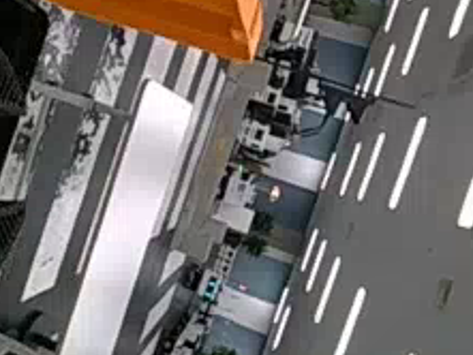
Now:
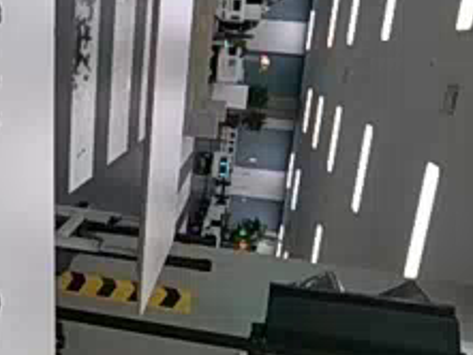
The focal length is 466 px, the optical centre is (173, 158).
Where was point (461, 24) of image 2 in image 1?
[462, 221]
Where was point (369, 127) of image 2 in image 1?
[362, 290]
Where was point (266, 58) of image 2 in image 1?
[277, 191]
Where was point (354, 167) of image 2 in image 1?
[340, 328]
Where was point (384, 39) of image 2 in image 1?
[390, 207]
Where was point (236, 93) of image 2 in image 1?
[240, 215]
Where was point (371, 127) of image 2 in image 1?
[364, 291]
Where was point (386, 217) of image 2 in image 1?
out of view
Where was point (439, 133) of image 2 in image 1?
[427, 325]
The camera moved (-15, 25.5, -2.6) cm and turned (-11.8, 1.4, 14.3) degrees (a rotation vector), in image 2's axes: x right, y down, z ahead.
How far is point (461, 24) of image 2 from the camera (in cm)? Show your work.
In image 1: (462, 221)
Lens distortion: small
Corrected for the turn = (462, 221) rotated by (11.8, -1.4, -14.3) degrees = (444, 54)
Parallax in y = 54 - 24 = 30 px
Pixels from centre = 54 - 158 = -104 px
Depth = (focal length * move down - pixels from centre * move ahead) / parallax = (466 * 25.5 - (-104) * (-2.6)) / 30 = (11883 - 270.4) / 30 = 11612.6 / 30 = 387.1 cm
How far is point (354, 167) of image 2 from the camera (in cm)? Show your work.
In image 1: (340, 328)
Lens distortion: small
Corrected for the turn = (340, 328) rotated by (11.8, -1.4, -14.3) degrees = (344, 184)
Parallax in y = 184 - 167 = 17 px
Pixels from centre = 184 - 158 = 26 px
Depth = (focal length * move down - pixels from centre * move ahead) / parallax = (466 * 25.5 - 26 * (-2.6)) / 17 = (11883 - (-67.6)) / 17 = 11950.6 / 17 = 703.0 cm
